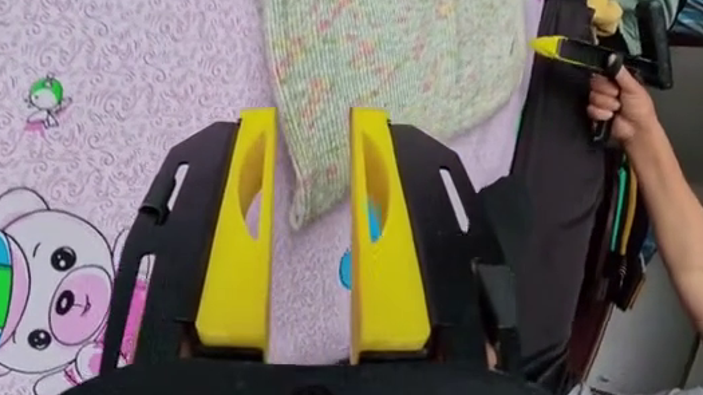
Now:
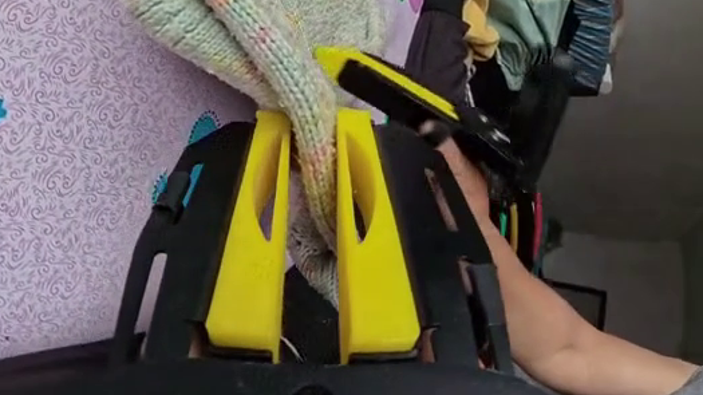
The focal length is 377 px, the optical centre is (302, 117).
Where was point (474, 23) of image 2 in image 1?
[598, 3]
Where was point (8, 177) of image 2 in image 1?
hidden
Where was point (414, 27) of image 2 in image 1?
[540, 16]
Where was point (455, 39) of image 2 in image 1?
[584, 25]
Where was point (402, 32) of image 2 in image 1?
[530, 24]
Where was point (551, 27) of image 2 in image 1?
out of view
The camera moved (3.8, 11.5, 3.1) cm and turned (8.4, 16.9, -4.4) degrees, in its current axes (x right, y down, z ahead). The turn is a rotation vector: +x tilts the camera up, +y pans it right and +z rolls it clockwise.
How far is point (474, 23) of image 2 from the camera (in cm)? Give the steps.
Match in image 1: (598, 3)
Lens distortion: too large to triangulate
Estimated depth ~ 76.1 cm
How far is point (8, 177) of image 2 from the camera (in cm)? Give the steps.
Match in image 1: hidden, so can't triangulate
Estimated depth ~ 16.2 cm
